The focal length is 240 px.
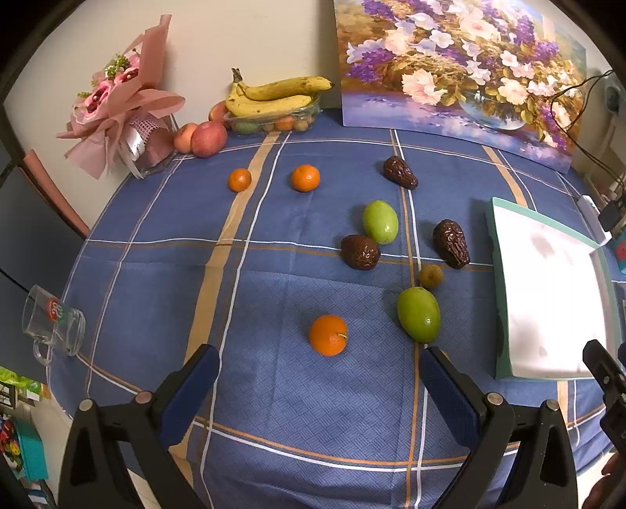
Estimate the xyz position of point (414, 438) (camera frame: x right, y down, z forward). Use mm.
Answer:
(87, 145, 165)

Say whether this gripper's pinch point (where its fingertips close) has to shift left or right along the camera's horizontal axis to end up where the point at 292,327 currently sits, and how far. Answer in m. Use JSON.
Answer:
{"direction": "left", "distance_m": 0.023}

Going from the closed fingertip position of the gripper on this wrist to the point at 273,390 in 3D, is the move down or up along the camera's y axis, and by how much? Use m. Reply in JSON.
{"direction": "down", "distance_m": 0.070}

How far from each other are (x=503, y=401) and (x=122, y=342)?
37.2cm

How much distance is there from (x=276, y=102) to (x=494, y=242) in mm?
420

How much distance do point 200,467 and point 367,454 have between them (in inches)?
6.44

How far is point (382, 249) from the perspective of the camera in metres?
0.259

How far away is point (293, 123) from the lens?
38.8 cm

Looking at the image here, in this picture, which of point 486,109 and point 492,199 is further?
point 486,109

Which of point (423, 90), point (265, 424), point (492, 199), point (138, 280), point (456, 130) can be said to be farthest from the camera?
point (456, 130)

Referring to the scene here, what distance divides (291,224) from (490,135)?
446 mm

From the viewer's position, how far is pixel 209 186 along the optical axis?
0.349 m

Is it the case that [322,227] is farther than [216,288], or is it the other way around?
[322,227]

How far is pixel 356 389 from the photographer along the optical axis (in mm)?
194

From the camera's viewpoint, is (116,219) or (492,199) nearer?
(492,199)

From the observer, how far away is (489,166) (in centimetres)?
31.4

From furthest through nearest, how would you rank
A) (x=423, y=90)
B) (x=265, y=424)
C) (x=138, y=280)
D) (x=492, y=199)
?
(x=423, y=90)
(x=138, y=280)
(x=492, y=199)
(x=265, y=424)

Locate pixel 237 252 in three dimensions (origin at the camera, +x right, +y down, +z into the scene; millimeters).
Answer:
(-94, -27, 276)

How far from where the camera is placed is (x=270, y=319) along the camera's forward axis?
23.3 centimetres

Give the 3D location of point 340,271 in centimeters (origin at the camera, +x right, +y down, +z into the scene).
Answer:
(2.5, -0.5, 25.2)

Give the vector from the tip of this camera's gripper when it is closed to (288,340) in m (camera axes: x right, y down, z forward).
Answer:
(-0.027, 0.027, 0.091)

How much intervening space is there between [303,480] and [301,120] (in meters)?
0.523

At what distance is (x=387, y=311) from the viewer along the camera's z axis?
8.89 inches

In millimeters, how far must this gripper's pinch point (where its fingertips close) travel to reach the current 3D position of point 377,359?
102

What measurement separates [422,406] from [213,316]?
22.8cm

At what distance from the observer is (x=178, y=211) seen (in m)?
0.329

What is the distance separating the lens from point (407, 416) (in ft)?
0.578
